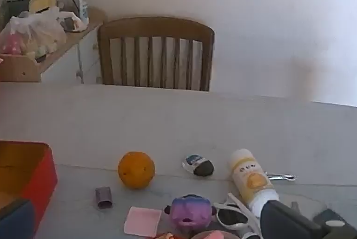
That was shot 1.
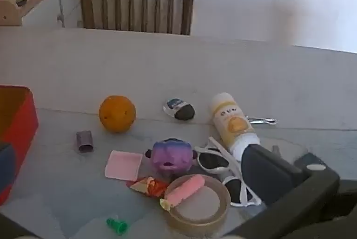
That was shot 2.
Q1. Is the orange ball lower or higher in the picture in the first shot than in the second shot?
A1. lower

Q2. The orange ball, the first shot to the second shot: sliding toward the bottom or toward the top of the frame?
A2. toward the top

